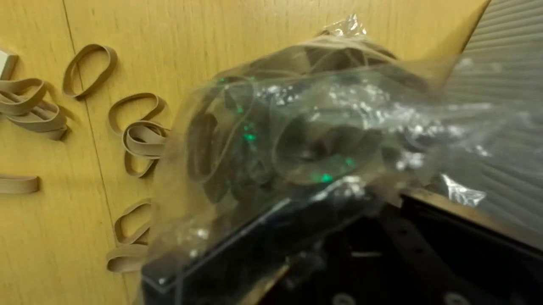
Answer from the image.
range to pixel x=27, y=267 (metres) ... 0.313
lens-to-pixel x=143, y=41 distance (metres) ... 0.257
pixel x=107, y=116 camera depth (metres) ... 0.270
